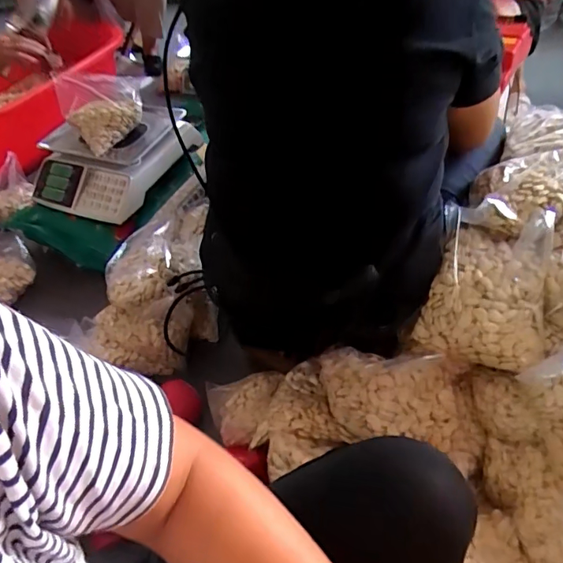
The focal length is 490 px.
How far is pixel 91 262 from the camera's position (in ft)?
3.95

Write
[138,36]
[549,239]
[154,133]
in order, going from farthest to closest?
[138,36], [154,133], [549,239]

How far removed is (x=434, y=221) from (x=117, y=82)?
2.870ft

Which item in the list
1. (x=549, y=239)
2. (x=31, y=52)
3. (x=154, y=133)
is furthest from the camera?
(x=154, y=133)

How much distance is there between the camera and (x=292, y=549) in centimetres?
33.1

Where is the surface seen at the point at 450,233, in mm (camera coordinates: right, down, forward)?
(254, -73, 735)

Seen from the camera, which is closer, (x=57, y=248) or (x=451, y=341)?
(x=451, y=341)

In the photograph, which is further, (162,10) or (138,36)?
(138,36)

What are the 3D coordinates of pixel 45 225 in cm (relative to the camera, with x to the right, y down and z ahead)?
(-59.6, -14.0, 123.4)

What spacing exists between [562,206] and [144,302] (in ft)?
2.34

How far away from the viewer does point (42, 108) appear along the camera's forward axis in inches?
51.69

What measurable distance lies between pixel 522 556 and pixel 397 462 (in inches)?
11.97

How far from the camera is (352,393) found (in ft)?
2.24

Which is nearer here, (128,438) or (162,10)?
(128,438)

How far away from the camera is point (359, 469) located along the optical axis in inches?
16.27

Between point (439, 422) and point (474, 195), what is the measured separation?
361mm

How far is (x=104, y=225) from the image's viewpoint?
3.840 feet

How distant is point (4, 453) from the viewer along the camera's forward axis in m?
0.22

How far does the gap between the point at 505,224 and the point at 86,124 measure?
940mm

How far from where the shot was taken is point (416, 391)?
0.66 meters

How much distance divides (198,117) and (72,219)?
53.1cm

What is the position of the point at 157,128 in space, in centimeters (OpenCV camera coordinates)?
(-31.5, -38.7, 124.2)

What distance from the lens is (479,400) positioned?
26.59 inches
